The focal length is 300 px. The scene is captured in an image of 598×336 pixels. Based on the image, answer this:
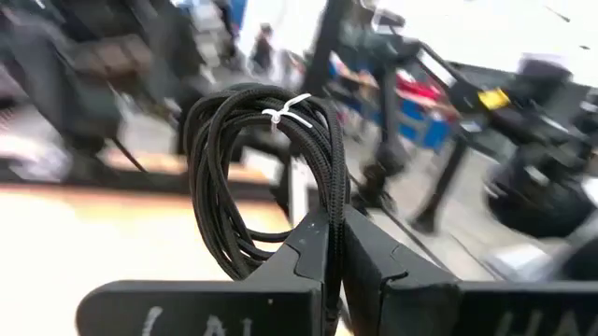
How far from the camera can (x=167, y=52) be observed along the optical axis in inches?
9.00

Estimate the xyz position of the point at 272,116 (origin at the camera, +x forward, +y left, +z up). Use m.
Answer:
(0.115, 0.011, 0.021)

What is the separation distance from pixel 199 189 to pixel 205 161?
0.012 metres

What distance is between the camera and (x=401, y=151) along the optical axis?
2.242 ft

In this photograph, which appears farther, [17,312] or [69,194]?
[69,194]

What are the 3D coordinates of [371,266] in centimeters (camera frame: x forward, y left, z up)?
(6.7, -1.5, -2.1)

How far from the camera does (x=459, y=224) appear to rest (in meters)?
2.921

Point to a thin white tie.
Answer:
(282,112)

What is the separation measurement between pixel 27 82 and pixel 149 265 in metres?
0.262

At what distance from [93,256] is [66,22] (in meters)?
0.286

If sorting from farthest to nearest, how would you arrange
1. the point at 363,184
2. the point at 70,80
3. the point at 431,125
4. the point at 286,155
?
the point at 431,125, the point at 363,184, the point at 286,155, the point at 70,80

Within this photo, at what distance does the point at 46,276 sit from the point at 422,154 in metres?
4.195

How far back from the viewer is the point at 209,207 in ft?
0.410

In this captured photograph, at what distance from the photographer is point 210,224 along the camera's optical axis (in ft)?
0.411

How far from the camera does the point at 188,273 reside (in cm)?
40.0

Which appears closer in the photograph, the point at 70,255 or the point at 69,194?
the point at 70,255

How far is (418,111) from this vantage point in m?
3.935

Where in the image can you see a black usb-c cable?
(266, 173)

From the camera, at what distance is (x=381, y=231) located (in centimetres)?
8.2
